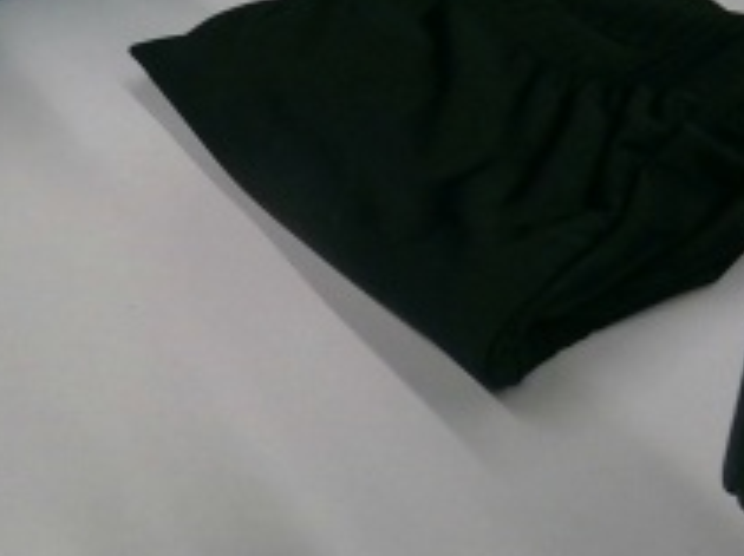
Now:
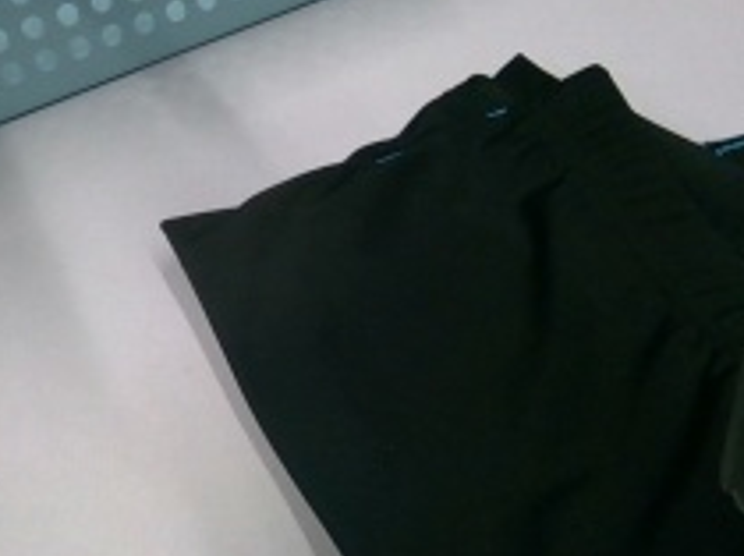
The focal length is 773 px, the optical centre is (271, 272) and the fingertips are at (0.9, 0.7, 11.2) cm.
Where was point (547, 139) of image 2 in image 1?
out of view
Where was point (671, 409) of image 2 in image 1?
[542, 118]
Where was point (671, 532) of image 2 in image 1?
[543, 178]
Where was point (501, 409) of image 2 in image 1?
[416, 136]
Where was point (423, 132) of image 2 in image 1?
out of view
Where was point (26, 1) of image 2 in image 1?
out of view
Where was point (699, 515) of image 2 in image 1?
[562, 165]
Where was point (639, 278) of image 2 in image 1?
[516, 46]
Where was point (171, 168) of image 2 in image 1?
[132, 24]
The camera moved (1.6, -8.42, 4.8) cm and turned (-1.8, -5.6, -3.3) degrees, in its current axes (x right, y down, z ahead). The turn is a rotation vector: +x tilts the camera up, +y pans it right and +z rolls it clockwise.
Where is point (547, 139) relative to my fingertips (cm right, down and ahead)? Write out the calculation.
In image 1: out of view, so can't triangulate
Depth ≈ 25.0 cm
Right of the camera = (x − centre x) × depth ÷ focal length = (547 − 271) × 25.0 ÷ 773 = 8.9 cm
Down from the camera = (y − centre y) × depth ÷ focal length = (139 − 272) × 25.0 ÷ 773 = -4.3 cm
From the fingertips = (right, down, depth) − fingertips = (8.9, -4.3, 25.0) − (0.9, 0.7, 11.2) = (8.0, -5.0, 13.8) cm
Would closing now pinch that exact spot? no
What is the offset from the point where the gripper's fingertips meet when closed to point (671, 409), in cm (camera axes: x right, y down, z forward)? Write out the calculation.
In image 1: (542, 118)
Lens distortion: small
Corrected for the turn = (542, 118) rotated by (1.8, 5.6, 3.3) degrees = (642, 105)
Shift in y = 105 − 409 = -304 px
Pixels from centre = 105 − 272 = -167 px
Depth = (focal length × move down − pixels from centre × move ahead) ÷ shift = (773 × (-8.42) − (-167) × 4.8) ÷ (-304) = (-6508.66 − (-801.6)) ÷ (-304) = -5707.06 ÷ (-304) = 18.8 cm
Right of the camera = (x − centre x) × depth ÷ focal length = (671 − 271) × 18.8 ÷ 773 = 9.7 cm
Down from the camera = (y − centre y) × depth ÷ focal length = (409 − 272) × 18.8 ÷ 773 = 3.3 cm
From the fingertips = (right, down, depth) − fingertips = (9.7, 3.3, 18.8) − (0.9, 0.7, 11.2) = (8.8, 2.6, 7.6) cm
Would closing now pinch that exact spot? no
